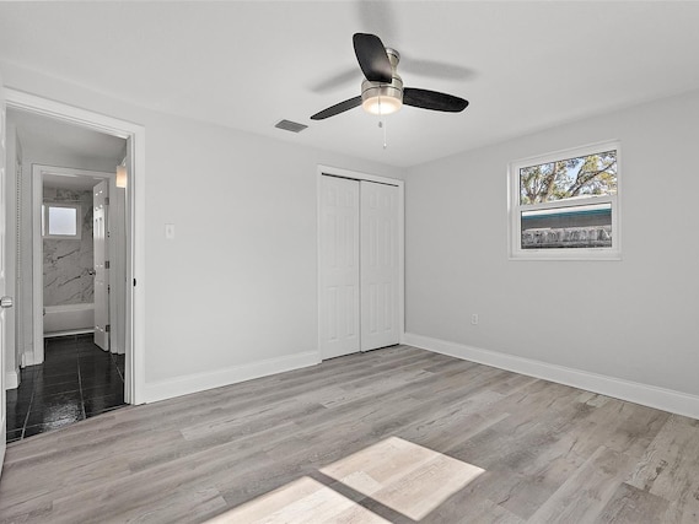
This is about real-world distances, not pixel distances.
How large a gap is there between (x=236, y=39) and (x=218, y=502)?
2445 millimetres

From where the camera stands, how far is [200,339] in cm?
332

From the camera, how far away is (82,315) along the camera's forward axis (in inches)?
233

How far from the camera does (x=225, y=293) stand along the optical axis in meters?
3.48

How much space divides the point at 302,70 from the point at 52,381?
369cm

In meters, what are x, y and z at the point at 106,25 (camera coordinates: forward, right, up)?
(1.97, -1.29, 1.26)

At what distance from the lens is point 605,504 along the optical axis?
5.83 feet

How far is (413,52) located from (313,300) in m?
2.66

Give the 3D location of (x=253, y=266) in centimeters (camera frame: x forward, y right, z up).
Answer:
(366, -94, -5)

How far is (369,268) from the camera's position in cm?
470

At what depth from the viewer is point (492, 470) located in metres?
2.06

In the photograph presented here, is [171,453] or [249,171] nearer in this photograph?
[171,453]

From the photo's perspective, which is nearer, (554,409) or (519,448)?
(519,448)

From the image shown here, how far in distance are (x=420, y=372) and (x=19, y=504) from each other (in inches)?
121

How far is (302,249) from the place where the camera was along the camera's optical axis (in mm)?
4030

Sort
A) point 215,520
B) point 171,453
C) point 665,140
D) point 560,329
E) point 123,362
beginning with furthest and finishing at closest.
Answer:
point 123,362, point 560,329, point 665,140, point 171,453, point 215,520

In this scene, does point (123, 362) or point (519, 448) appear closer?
point (519, 448)

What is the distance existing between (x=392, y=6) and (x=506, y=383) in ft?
10.4

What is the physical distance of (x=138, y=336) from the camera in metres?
2.99

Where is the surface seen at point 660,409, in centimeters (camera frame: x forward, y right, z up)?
(285, 240, -114)

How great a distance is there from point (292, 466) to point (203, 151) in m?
2.67

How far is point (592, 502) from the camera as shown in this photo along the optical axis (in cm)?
180

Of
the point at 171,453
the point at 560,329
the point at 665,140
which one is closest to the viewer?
the point at 171,453
